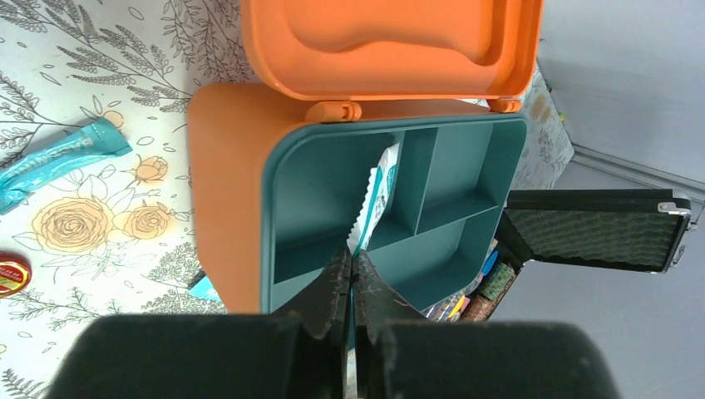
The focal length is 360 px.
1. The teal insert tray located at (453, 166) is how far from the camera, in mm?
272 millimeters
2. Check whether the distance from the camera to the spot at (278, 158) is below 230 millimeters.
yes
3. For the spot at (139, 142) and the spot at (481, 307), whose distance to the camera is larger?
the spot at (481, 307)
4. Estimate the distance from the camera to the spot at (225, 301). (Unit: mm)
229 millimeters
